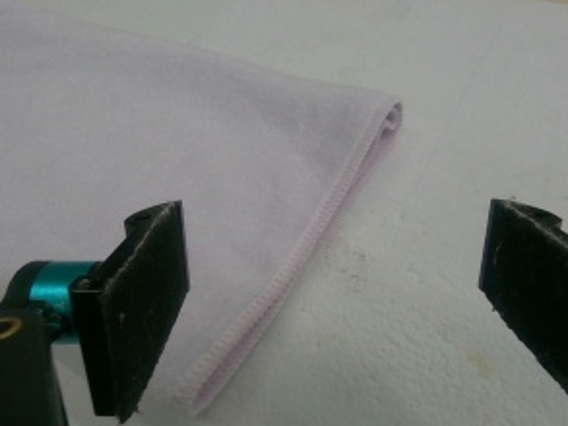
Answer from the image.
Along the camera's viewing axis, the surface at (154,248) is 8.9 cm out.
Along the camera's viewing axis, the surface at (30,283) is 7.7 cm out.
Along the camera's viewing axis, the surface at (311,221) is 19.4 cm out.
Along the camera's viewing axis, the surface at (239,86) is 27.3 cm out.
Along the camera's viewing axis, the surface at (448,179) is 20.5 cm out.
